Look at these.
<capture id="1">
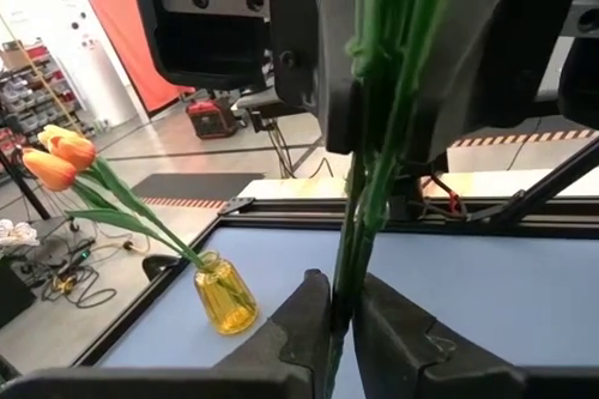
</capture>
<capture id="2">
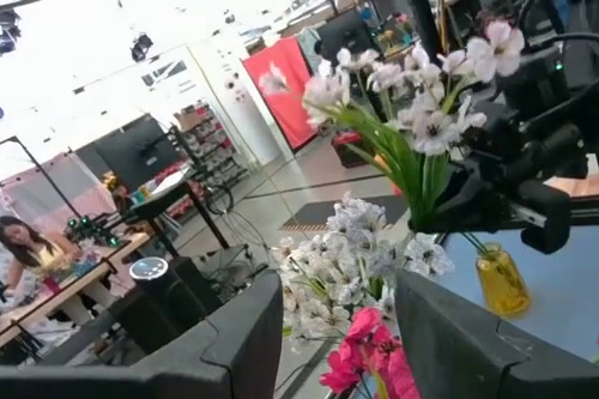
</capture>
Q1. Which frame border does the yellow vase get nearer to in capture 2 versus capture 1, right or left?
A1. Right

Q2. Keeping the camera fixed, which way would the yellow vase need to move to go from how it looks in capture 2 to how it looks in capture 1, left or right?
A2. Left

